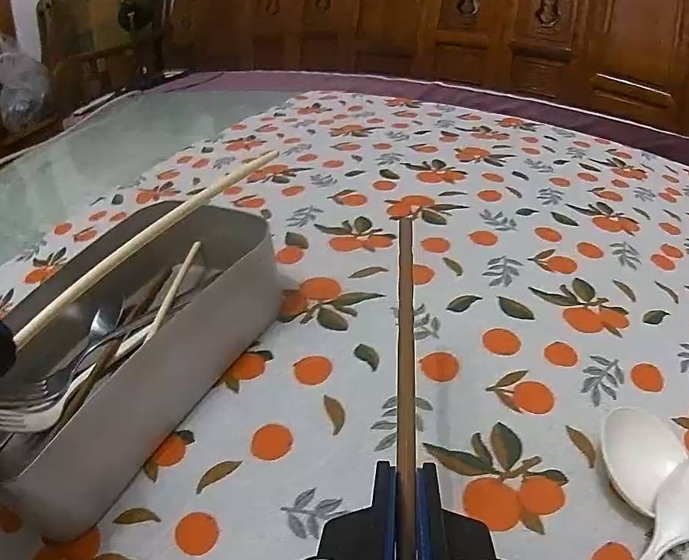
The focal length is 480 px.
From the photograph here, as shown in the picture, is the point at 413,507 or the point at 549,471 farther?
the point at 549,471

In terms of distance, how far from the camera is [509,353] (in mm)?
248

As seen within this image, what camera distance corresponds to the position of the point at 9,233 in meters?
0.49

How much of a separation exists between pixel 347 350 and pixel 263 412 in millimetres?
59

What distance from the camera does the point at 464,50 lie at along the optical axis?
1.18 m

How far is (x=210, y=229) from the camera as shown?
31.6cm

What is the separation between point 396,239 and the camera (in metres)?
0.35

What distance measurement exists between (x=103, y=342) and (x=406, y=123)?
44.2 centimetres

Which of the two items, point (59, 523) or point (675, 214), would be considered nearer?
point (59, 523)

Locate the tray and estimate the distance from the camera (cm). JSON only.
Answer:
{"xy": [175, 397], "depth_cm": 22.3}

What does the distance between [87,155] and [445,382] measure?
68.7 centimetres

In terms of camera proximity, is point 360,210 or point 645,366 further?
point 360,210

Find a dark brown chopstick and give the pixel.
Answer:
[405, 335]

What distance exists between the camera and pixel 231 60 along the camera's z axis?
65.31 inches

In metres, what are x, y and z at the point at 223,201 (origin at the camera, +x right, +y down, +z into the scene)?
(-0.113, -0.075, 0.434)

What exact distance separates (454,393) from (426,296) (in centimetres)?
8.0

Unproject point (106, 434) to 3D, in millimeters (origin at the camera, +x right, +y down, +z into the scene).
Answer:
(-108, 63, 186)

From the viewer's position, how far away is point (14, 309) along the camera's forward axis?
0.24 meters

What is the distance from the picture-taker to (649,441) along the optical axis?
16.9cm
